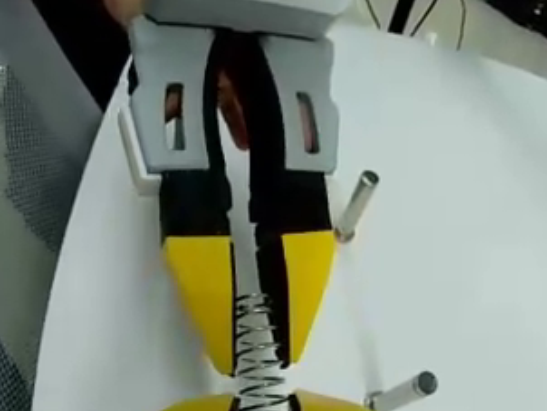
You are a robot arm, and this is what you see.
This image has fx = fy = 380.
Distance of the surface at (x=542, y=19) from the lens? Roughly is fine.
It's 369 cm away.
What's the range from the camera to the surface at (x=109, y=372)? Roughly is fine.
Depth: 18 cm.
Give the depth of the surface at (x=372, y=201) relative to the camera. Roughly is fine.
29 cm, roughly.
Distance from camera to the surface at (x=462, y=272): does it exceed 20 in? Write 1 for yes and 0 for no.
0
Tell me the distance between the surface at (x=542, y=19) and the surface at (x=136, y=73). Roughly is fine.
564 cm or so.
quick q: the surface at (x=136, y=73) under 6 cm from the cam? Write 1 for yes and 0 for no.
0
